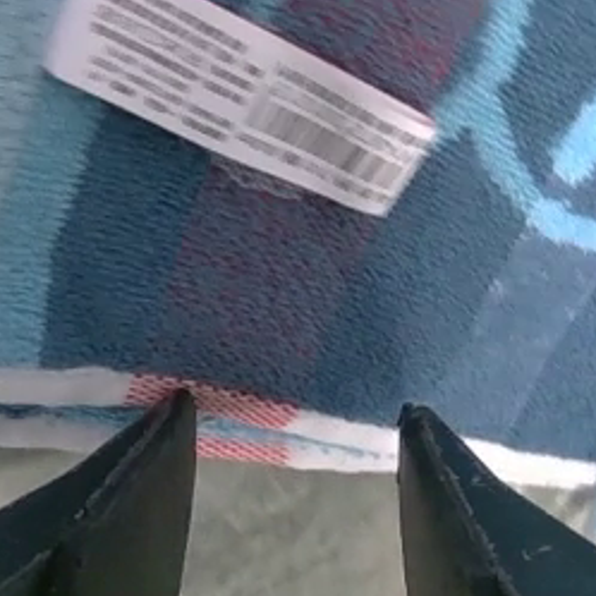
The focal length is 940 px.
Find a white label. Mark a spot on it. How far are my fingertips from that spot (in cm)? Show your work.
Where the fingertips would meet: pixel (294, 421), depth ≈ 14.9 cm
White label: pixel (140, 41), depth ≈ 11.5 cm
Ahead = object depth - fingertip depth = 11.5 - 14.9 = -3.4 cm
Right of the fingertips ≈ -1.8 cm
Down from the fingertips ≈ -5.1 cm
Total distance = √(ahead² + right² + down²) = √((-3.4)² + (-1.8)² + (-5.1)²) = 6.4 cm
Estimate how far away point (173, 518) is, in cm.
13.2
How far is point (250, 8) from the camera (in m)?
0.12
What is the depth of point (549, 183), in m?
0.15
